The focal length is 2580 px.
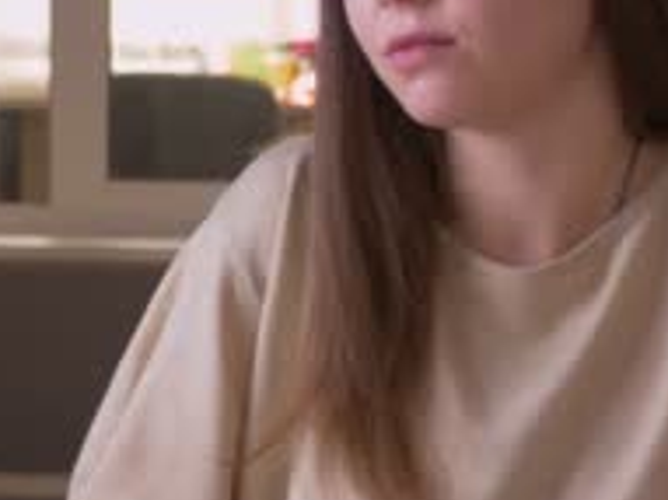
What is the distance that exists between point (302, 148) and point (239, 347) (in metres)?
0.15

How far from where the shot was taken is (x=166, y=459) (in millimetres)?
1552

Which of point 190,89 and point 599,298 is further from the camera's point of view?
point 190,89

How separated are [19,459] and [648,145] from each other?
3128 millimetres

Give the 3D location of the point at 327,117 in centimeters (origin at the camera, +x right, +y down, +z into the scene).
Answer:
(0, -8, 160)

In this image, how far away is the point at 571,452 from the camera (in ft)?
4.96

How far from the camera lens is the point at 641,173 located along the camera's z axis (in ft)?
5.22

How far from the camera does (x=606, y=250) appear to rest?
60.8 inches

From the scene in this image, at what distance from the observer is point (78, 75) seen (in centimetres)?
564

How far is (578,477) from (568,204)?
6.8 inches

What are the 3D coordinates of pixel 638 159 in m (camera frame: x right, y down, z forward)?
(0.19, -0.06, 1.60)

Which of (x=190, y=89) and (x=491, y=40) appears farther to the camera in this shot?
(x=190, y=89)

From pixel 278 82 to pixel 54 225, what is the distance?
588 mm

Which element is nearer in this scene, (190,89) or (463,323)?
(463,323)

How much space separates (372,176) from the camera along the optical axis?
157 centimetres

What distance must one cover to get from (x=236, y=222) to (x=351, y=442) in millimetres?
189

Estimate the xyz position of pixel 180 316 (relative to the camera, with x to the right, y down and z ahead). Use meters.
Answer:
(-0.09, 0.04, 1.60)

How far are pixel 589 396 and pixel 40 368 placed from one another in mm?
3201

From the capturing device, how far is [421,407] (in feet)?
5.01

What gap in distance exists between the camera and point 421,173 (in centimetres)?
160

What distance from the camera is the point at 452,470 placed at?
151 cm
